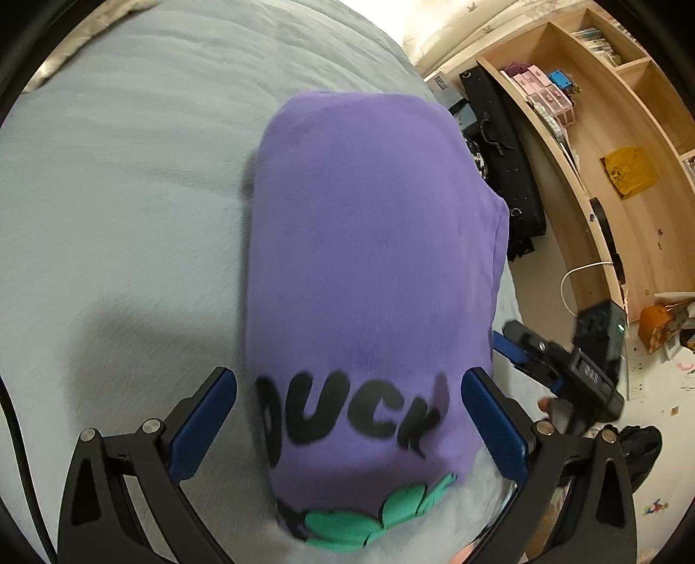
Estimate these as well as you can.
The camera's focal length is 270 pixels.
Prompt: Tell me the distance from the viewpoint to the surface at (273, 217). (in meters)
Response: 0.128 m

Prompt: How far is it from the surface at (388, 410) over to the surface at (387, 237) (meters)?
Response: 0.073 m

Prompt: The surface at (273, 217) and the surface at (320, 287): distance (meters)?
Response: 0.048 m

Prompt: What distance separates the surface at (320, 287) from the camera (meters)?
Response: 0.111 m

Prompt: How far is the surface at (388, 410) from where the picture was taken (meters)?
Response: 0.099 m

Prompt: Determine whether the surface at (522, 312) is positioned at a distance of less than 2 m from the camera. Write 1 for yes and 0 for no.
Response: 1

